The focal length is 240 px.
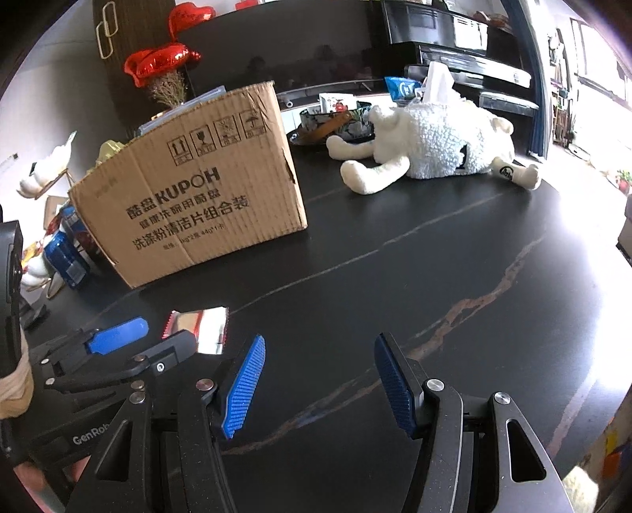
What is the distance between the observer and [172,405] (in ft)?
0.216

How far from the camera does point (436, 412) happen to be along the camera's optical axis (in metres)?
0.061

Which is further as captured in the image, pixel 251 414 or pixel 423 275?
pixel 423 275

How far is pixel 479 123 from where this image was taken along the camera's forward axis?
0.242 meters

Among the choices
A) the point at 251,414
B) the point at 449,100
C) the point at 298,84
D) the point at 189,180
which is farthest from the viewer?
the point at 298,84

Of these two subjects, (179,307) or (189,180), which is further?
(179,307)

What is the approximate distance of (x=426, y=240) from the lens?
0.216m

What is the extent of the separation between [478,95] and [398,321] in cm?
162.7

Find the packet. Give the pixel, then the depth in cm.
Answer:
(205, 326), 18.3 cm

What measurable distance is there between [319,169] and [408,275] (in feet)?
0.792

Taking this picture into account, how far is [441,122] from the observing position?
0.237m

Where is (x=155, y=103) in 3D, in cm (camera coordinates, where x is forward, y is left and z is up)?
(104.8, 110.4, 112.6)

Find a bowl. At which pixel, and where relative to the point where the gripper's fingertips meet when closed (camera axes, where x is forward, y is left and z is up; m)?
(336, 122), offset (0.243, -0.028, 0.300)

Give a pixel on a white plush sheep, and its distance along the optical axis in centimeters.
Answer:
[435, 146], 25.1 centimeters

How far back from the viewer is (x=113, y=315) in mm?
220

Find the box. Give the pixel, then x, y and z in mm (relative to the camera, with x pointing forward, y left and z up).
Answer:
(198, 209), at (199, 112, 57)

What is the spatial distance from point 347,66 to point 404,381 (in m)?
1.772

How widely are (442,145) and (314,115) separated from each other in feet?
0.802

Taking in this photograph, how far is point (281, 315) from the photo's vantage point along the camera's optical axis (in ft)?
0.615

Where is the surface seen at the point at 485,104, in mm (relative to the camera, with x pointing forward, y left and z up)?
(970, -1029, 1039)

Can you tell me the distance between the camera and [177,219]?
198mm
